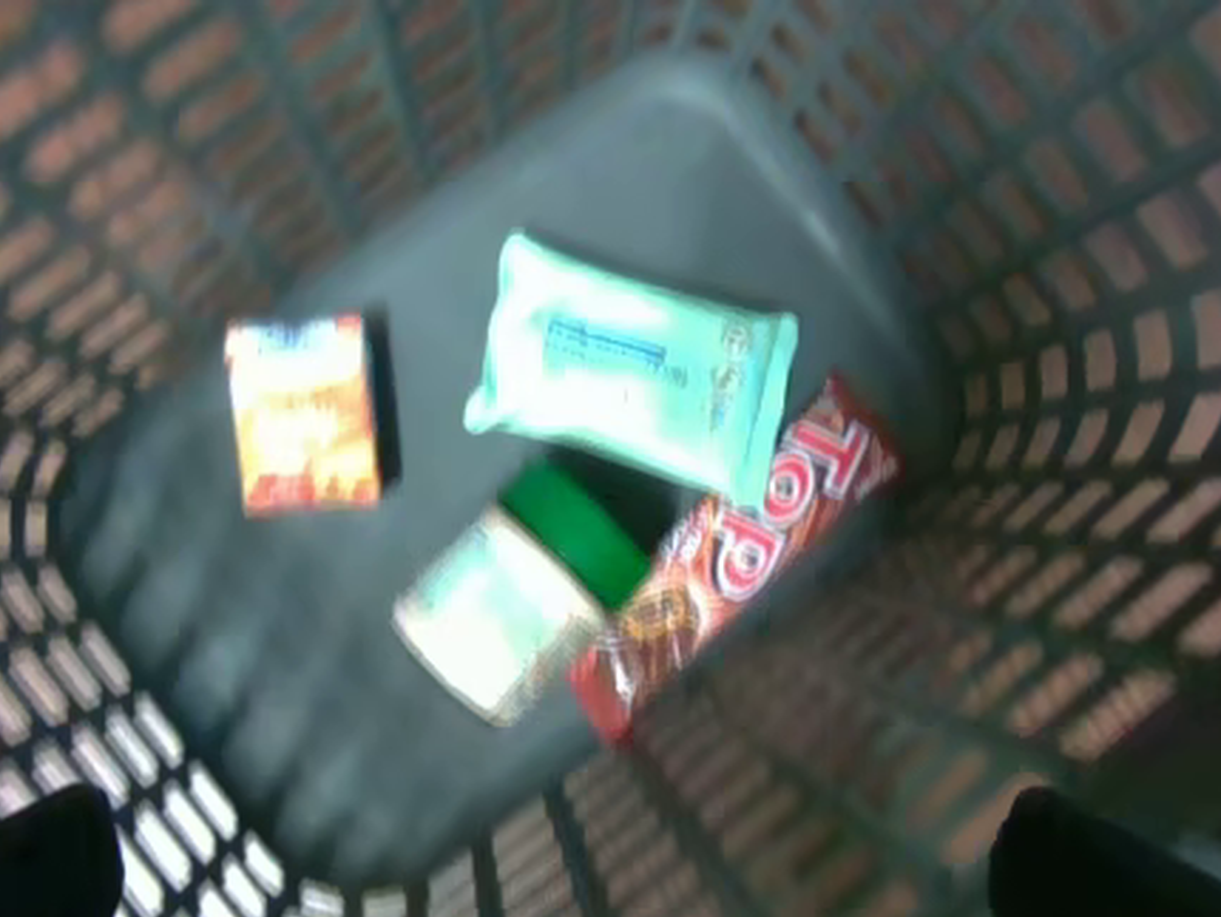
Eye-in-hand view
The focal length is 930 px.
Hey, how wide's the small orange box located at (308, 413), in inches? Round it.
3 inches.

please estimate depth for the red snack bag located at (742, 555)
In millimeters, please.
384 millimeters.

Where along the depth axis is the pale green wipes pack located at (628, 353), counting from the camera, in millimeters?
376 millimeters.

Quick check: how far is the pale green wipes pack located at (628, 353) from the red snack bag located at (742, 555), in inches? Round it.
4 inches.

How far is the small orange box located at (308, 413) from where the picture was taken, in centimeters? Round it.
37 centimeters.

